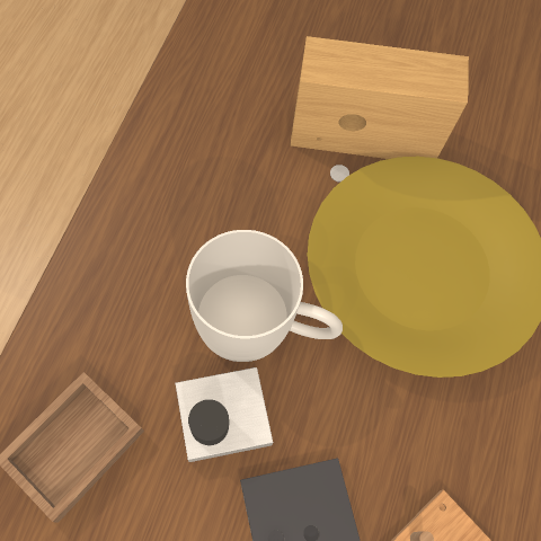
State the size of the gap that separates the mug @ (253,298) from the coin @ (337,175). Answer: 128 mm
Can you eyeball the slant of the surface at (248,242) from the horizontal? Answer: 89 degrees
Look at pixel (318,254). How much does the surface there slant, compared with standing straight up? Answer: 66 degrees
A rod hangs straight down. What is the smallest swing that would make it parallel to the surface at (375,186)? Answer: 66 degrees
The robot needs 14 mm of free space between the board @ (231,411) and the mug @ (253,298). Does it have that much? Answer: nope
